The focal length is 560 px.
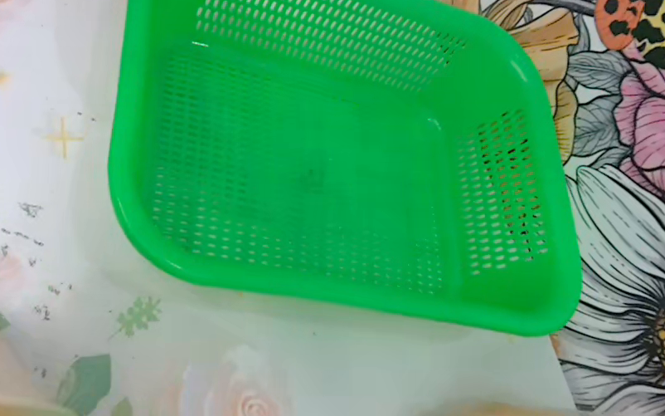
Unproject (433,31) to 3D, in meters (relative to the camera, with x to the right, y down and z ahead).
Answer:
(0.080, -0.143, 0.516)

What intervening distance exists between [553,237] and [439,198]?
4.25 inches

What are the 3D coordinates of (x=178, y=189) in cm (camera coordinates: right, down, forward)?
(-12.2, -1.3, 42.0)

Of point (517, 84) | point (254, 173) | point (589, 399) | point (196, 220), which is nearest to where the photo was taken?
point (196, 220)

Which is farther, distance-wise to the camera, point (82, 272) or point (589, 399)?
point (589, 399)

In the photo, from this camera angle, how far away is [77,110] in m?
0.395

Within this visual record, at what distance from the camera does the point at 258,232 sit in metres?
0.447

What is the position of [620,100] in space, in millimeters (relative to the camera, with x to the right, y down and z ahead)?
(224, -82, 521)

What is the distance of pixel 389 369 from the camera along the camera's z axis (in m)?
0.482

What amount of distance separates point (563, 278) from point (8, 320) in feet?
1.323

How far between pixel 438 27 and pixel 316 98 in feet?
0.382

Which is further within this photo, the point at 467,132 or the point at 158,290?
the point at 467,132

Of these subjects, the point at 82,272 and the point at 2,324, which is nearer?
the point at 2,324

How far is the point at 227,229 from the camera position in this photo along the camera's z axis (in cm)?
43.4

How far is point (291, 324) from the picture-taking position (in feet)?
1.455

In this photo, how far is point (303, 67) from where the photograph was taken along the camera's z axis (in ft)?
1.694

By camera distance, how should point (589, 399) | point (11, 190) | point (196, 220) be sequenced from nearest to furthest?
point (11, 190), point (196, 220), point (589, 399)

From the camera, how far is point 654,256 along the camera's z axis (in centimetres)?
52.3

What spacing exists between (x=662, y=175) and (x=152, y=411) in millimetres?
427

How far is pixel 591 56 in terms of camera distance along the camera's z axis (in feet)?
1.745

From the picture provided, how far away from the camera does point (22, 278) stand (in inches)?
13.38

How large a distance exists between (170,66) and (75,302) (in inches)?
7.84

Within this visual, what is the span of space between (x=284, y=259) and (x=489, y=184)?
0.202 m
